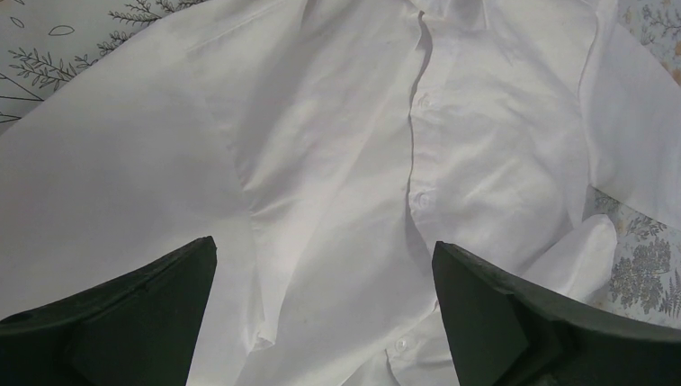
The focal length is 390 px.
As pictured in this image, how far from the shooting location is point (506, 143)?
1.166 feet

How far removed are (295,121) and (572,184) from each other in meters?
0.309

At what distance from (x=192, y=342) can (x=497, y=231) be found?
297 mm

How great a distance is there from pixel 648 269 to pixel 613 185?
0.155 metres

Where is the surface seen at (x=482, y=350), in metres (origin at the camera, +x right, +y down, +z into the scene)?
(0.038, 0.042, 0.103)

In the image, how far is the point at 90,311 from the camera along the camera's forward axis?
0.077m

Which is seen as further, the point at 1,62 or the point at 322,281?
the point at 322,281

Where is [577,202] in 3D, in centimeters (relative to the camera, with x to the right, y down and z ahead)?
(24.3, 1.0, 40.2)

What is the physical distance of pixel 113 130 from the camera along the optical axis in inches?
7.98

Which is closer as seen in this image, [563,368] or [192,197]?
[563,368]

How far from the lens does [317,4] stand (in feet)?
0.847

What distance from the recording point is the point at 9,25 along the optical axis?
18.8 centimetres

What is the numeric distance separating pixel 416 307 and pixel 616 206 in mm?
355

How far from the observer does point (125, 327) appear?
0.083m

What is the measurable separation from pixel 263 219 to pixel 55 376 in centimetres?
17.0

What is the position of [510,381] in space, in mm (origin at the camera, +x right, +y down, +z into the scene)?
(39, 43, 87)

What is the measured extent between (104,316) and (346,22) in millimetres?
233

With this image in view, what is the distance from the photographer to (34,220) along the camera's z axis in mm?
173

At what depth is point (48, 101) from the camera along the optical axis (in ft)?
0.630

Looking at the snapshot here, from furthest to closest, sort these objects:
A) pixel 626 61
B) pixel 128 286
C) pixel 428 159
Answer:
pixel 626 61, pixel 428 159, pixel 128 286

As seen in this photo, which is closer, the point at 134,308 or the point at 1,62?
the point at 134,308

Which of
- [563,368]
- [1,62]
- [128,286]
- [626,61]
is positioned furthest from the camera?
[626,61]

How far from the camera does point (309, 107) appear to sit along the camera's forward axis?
0.244 metres
